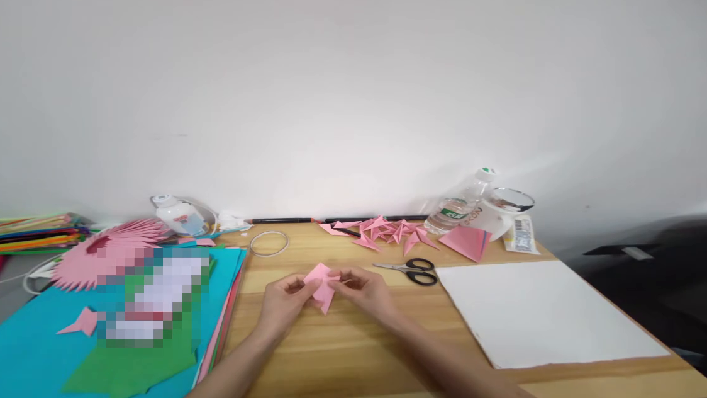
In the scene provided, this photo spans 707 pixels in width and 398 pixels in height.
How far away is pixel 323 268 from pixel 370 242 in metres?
0.158

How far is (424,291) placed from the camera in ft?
1.214

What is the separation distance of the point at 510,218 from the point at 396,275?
0.902 ft

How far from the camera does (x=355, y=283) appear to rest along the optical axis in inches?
12.98

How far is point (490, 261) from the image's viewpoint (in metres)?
0.447

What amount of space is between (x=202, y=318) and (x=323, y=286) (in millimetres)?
193

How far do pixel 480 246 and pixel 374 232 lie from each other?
21.9 cm

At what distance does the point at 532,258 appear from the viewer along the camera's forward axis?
0.475 m

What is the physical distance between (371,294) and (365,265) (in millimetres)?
120

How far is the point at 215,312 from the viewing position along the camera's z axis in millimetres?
279

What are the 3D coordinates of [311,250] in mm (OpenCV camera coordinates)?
(-92, 147, 415)

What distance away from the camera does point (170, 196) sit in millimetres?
325

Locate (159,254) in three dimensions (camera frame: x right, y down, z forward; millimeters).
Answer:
(-419, 158, 375)

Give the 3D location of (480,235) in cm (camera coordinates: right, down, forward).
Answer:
(25.7, 10.3, 44.5)

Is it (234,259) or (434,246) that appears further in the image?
(434,246)

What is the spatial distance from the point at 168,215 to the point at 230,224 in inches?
4.63

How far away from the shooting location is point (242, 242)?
41.3 cm

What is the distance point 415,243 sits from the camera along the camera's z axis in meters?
0.465

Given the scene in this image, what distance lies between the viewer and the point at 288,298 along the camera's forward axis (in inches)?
10.14

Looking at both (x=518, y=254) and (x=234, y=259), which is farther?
(x=518, y=254)
